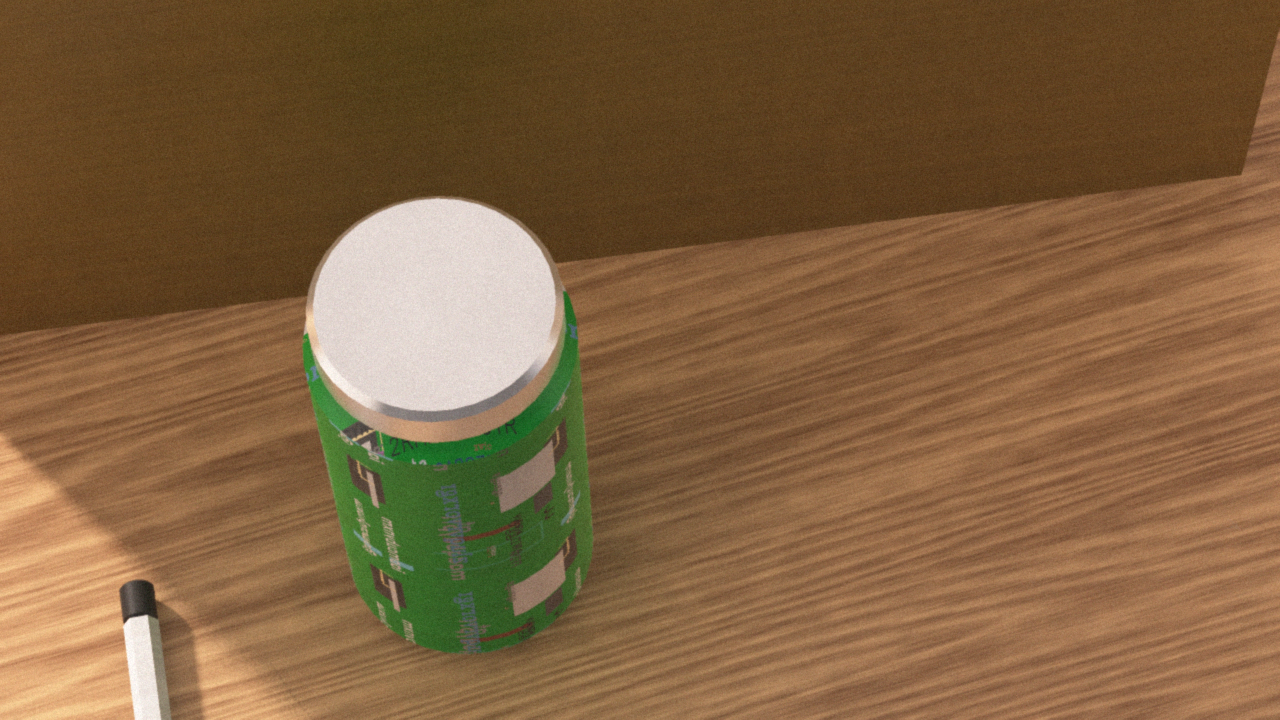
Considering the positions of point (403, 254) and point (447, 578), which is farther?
point (447, 578)

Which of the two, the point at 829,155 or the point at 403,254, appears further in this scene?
the point at 829,155

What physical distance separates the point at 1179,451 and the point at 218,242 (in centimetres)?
28.2

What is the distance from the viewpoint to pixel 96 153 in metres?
0.934

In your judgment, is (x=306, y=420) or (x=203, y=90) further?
(x=306, y=420)

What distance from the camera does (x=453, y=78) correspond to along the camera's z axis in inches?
36.46

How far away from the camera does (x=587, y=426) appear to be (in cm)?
99.6

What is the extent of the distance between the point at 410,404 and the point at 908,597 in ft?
0.636

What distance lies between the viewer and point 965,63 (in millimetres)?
955

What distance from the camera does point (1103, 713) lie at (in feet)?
3.118

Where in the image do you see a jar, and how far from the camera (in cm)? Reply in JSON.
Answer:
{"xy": [452, 422], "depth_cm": 83.8}

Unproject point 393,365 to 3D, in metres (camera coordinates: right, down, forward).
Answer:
(-0.060, 0.001, 0.842)

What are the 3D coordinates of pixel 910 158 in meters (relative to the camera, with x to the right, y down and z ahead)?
(0.078, -0.058, 0.996)

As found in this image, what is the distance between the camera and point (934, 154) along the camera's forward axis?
0.996 m

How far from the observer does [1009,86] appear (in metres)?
0.968

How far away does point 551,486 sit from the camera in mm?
891

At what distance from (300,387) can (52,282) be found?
0.255 feet

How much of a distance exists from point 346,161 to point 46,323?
117 mm
